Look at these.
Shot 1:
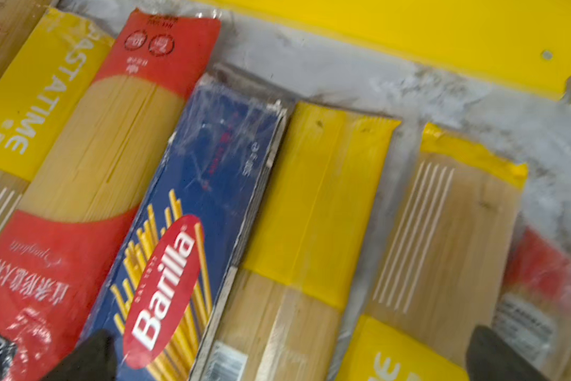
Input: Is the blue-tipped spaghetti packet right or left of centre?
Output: left
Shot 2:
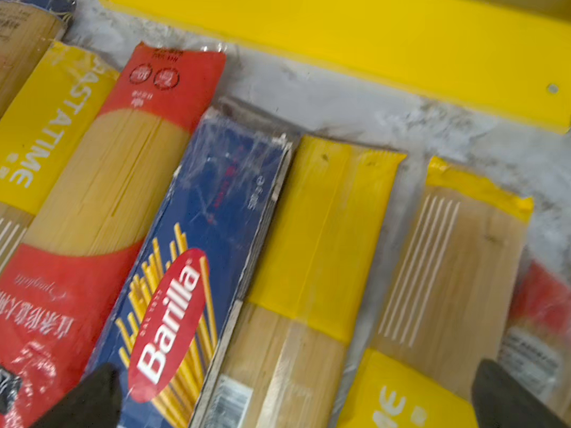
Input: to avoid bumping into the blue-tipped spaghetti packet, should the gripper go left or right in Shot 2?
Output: right
